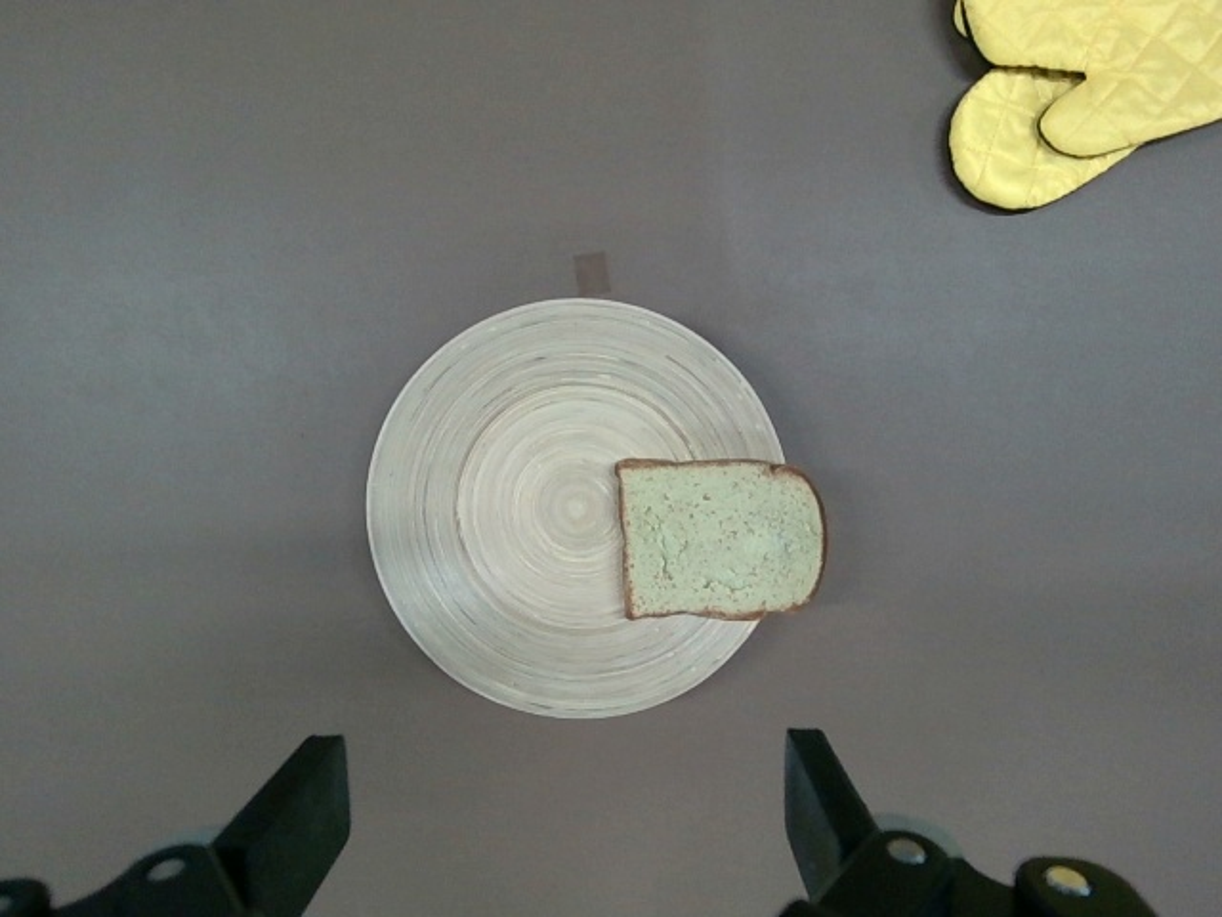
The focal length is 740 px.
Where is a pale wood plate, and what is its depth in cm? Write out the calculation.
Position in the image: (499, 518)
Opposite edges: (535, 713), (601, 300)
Apparent size = √((601 - 535)² + (713 - 300)²) = 418 px
Physical size ≈ 30.1 cm
Distance from the camera = focal length · physical size / apparent size = 740 · 30.1 / 418 = 53.3 cm
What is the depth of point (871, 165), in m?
0.53
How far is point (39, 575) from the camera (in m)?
0.57
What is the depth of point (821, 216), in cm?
53.3
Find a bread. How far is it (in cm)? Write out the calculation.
Position in the image: (722, 541)
Opposite edges: (623, 539), (825, 539)
Apparent size = 825 - 623 = 202 px
Physical size ≈ 14.0 cm
Distance from the camera = focal length · physical size / apparent size = 740 · 14.0 / 202 = 51.3 cm
